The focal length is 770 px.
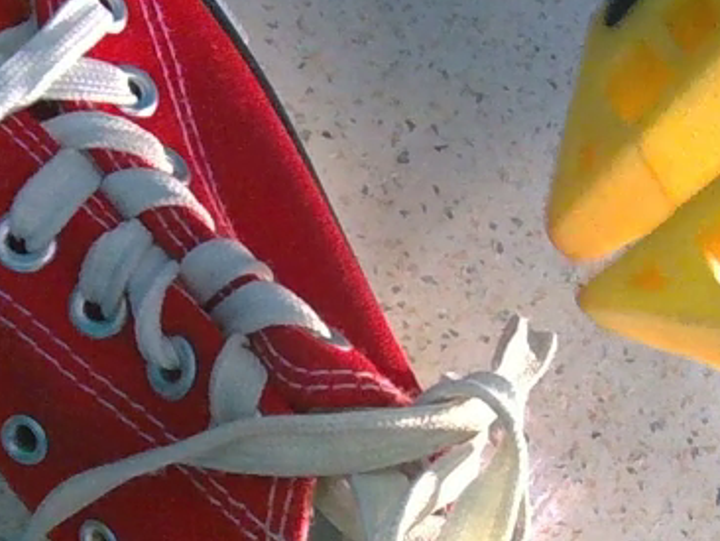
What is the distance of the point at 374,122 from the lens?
201 millimetres

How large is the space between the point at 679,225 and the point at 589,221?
0.068 feet

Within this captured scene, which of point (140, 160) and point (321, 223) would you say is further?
point (321, 223)

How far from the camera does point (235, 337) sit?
11.0cm

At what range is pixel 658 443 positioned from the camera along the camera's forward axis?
0.209 meters

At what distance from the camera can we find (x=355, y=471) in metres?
0.100

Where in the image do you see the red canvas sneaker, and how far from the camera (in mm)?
[193,113], 147 mm

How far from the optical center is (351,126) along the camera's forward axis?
198 mm

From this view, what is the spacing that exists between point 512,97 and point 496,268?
0.051 metres

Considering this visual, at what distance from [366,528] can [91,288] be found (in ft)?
0.181

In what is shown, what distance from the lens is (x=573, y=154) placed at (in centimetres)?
12.8

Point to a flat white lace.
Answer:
[301, 437]

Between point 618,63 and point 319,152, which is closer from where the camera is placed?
point 618,63

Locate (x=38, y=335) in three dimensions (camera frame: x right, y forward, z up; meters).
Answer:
(-0.049, 0.115, -0.010)

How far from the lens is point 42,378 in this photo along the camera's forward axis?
115 mm

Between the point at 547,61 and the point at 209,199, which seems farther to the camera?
the point at 547,61

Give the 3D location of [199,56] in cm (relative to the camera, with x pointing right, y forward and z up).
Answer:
(-3.1, 15.1, 4.1)

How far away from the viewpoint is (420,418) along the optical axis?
0.102 m
